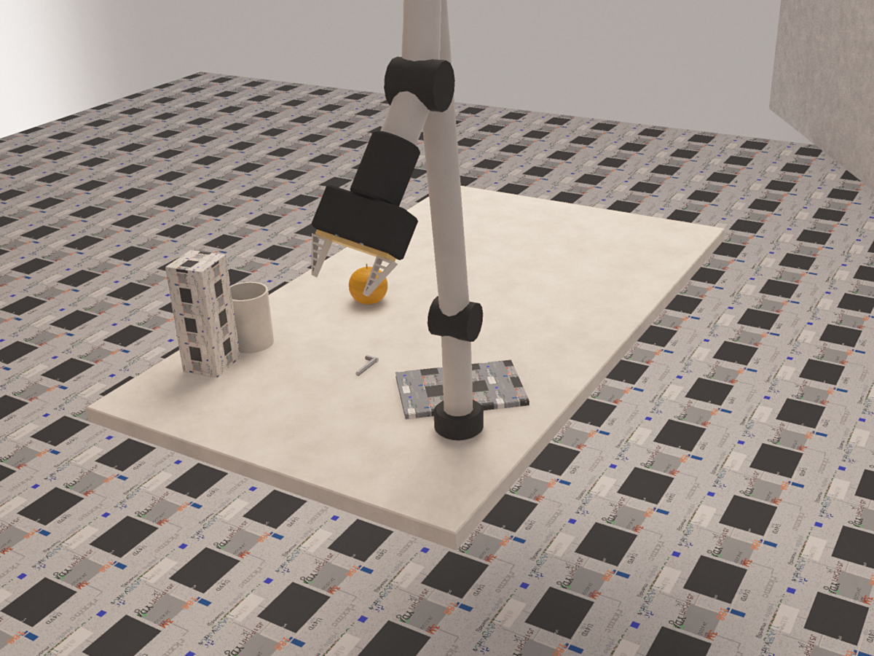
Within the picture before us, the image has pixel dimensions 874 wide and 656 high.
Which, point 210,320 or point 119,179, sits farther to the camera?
point 119,179

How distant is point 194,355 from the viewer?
1.738 m

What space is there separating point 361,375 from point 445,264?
37.8 cm

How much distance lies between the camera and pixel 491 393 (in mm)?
1645

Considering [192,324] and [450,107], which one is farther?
[192,324]

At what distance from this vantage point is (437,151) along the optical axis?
133.2 cm

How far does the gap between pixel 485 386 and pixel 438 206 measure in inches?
15.48

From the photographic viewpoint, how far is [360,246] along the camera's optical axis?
1.160 m

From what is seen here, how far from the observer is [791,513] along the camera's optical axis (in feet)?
9.321

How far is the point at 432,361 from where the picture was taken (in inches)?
69.44

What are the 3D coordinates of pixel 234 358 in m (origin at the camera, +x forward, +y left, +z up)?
(1.784, 0.347, -0.053)

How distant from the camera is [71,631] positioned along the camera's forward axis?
2.539 meters

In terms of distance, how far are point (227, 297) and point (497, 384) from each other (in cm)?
47.3

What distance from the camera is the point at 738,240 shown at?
4529mm

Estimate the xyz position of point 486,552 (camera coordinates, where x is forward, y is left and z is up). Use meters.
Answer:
(2.745, -0.130, -0.591)

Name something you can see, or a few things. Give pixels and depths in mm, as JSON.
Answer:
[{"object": "book", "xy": [486, 385], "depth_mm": 1670}, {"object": "mug", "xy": [252, 316], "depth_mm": 1786}]

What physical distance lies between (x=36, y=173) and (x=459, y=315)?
490.1 cm

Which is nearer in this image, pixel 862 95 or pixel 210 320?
pixel 210 320
